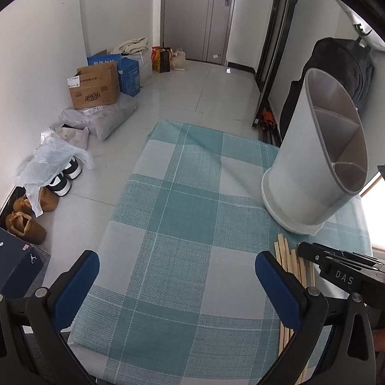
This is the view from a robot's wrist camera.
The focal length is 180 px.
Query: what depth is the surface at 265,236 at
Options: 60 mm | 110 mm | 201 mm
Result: 201 mm
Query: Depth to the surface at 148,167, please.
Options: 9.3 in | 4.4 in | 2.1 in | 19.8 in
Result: 9.3 in
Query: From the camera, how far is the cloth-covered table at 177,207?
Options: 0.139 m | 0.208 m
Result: 0.208 m
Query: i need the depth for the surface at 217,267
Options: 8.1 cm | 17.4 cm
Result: 17.4 cm
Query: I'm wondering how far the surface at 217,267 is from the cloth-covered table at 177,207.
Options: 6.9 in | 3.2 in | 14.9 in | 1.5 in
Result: 3.2 in
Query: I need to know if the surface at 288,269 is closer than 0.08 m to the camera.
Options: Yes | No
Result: No
